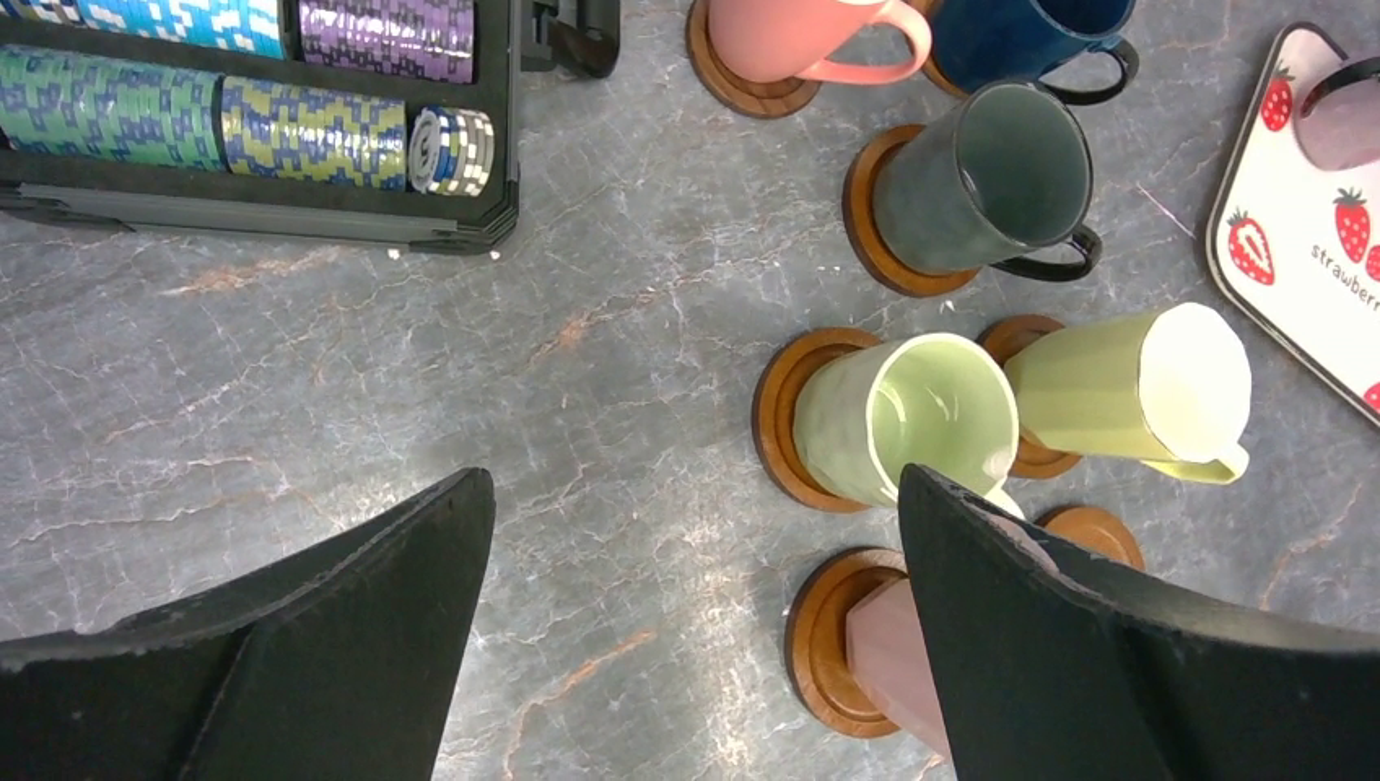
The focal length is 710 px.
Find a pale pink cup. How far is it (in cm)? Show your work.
Position in the image: (773, 36)
Edge pixels: (711, 42), (930, 42)
Size in the image = 930 − 711 = 219 px
Real size ≈ 11.9 cm
Depth = focal length × real size / size in the image = 710 × 11.9 / 219 = 38.6 cm
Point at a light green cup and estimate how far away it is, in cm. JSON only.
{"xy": [907, 402], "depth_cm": 41.1}
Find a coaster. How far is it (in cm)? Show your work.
Position in the image: (860, 570)
Edge pixels: (840, 732), (848, 550)
Size in the image = √((848 − 840)² + (732 − 550)²) = 182 px
Real size ≈ 10.3 cm
Depth = focal length × real size / size in the image = 710 × 10.3 / 182 = 40.2 cm
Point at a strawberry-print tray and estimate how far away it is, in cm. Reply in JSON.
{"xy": [1291, 243], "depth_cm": 57.2}
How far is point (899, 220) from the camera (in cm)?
40.8
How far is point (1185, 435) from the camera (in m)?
0.356
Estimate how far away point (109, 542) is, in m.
0.306
